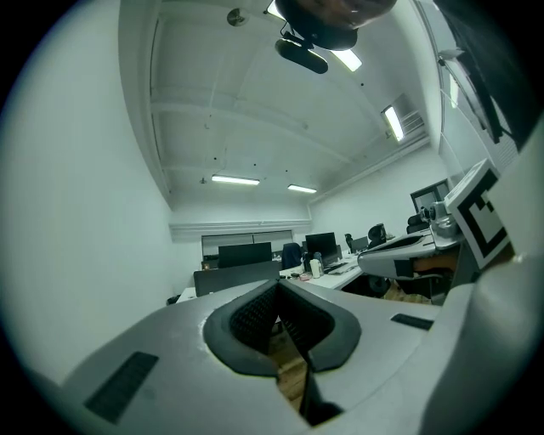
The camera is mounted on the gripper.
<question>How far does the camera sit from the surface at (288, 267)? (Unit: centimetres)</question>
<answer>about 209.8 centimetres</answer>
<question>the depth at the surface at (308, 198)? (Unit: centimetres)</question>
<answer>about 568.6 centimetres</answer>
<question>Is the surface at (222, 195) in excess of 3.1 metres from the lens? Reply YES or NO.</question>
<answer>YES</answer>
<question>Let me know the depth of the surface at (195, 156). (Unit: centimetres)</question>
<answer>about 264.4 centimetres</answer>
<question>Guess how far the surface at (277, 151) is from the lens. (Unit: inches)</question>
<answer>about 121.4 inches</answer>
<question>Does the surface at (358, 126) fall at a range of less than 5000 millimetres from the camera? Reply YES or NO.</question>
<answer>YES</answer>
